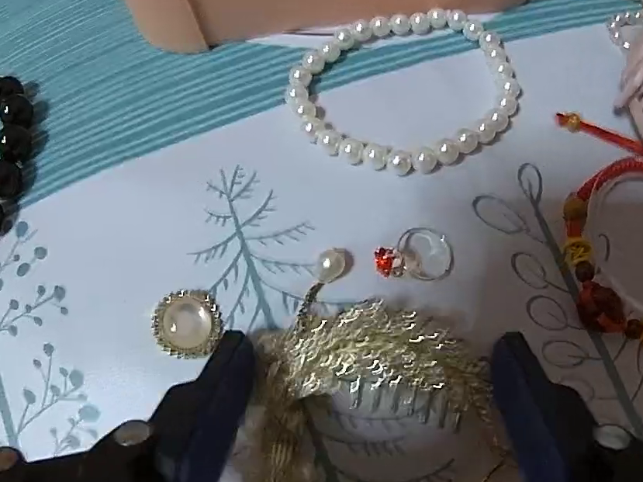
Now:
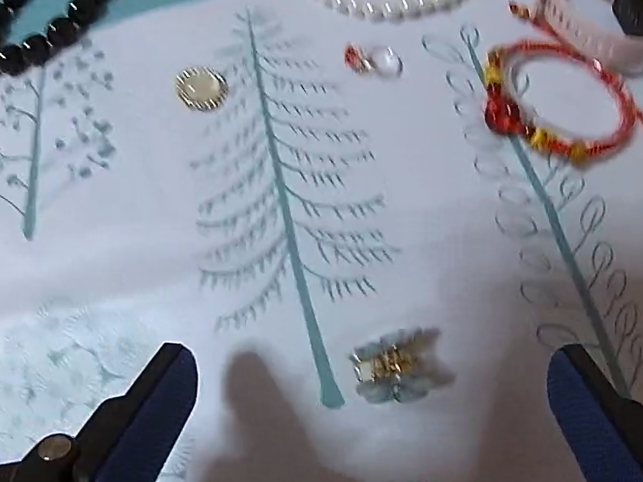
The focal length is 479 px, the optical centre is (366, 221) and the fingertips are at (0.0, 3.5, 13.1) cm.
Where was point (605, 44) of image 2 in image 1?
out of view
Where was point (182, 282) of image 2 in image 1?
out of view
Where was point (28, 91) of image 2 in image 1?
out of view
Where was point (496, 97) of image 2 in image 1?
[590, 287]
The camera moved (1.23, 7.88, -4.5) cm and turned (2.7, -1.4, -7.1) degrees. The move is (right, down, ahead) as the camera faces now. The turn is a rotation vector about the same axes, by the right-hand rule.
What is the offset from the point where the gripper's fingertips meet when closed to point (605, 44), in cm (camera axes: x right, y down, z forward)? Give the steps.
Match in image 1: out of view, so can't triangulate
Depth ≈ 17.5 cm
Right of the camera ≈ 10.2 cm
Down from the camera ≈ -7.5 cm
From the fingertips = (right, down, depth) - fingertips = (10.2, -7.5, 17.5) - (0.0, 3.5, 13.1) = (10.2, -11.0, 4.4) cm
Between the fingers? no
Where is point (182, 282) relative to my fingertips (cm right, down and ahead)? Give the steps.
Match in image 1: out of view, so can't triangulate
Depth ≈ 14.1 cm
Right of the camera ≈ -5.7 cm
Down from the camera ≈ 1.9 cm
From the fingertips = (right, down, depth) - fingertips = (-5.7, 1.9, 14.1) - (0.0, 3.5, 13.1) = (-5.7, -1.6, 1.0) cm
Between the fingers? no
